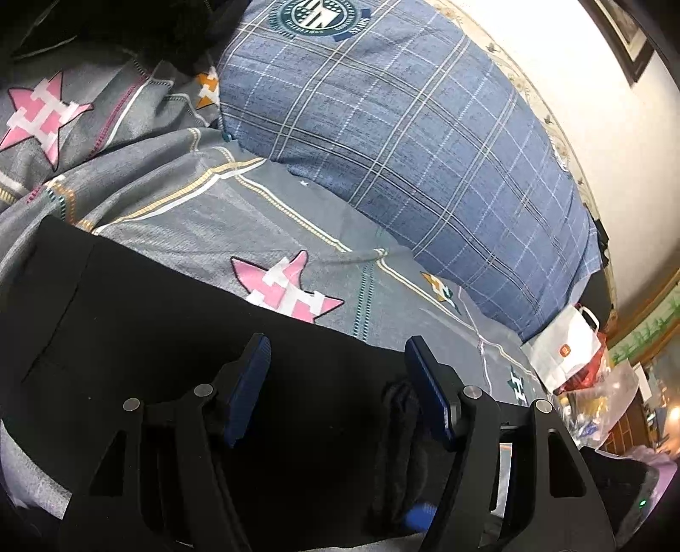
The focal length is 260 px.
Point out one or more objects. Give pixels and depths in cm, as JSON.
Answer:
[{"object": "black pants", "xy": [140, 339], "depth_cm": 10.0}, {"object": "large blue plaid pillow", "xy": [404, 140], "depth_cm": 38.2}]

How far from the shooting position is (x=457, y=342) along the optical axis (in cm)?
33.4

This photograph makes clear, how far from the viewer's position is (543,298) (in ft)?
1.865

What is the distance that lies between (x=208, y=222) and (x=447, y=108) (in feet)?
1.394

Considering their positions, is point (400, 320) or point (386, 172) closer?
point (400, 320)

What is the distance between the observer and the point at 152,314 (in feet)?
0.372

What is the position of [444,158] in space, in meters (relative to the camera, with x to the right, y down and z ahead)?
(0.189, -0.208, 0.401)

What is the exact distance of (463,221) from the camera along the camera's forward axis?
17.92 inches

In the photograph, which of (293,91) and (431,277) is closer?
(293,91)

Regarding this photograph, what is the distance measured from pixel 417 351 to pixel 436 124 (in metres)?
0.424

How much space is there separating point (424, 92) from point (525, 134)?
26.5 cm

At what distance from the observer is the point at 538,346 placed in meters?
0.584

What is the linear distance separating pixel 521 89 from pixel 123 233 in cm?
76.2

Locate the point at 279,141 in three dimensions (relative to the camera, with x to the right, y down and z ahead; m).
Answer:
(-0.093, -0.215, 0.370)

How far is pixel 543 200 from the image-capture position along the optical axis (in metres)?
0.455

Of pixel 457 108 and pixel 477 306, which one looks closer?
pixel 457 108

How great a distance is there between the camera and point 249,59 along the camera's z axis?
287 mm

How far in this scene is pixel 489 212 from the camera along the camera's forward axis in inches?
17.87
